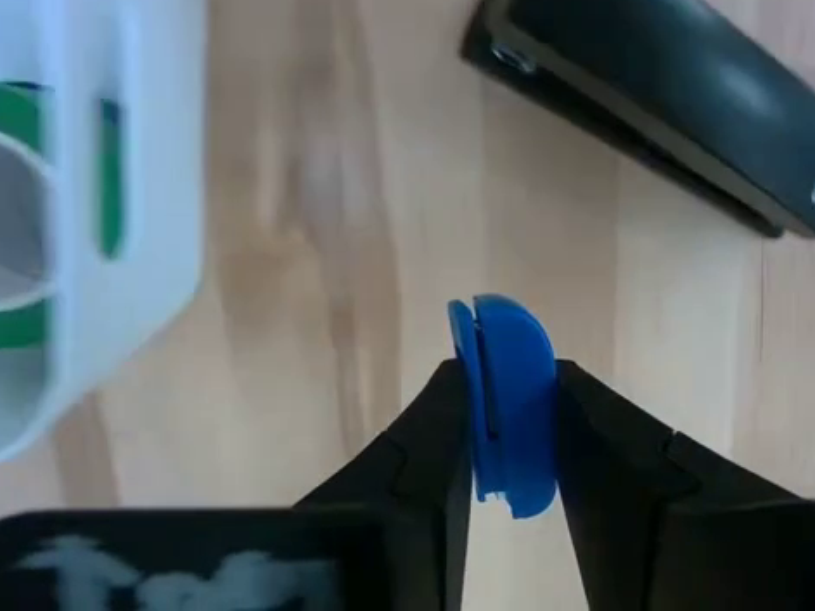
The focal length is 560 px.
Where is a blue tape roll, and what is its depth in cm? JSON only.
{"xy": [497, 404], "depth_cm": 9.6}
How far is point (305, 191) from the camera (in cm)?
17.7
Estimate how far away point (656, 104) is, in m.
0.133
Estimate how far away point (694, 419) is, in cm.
20.0
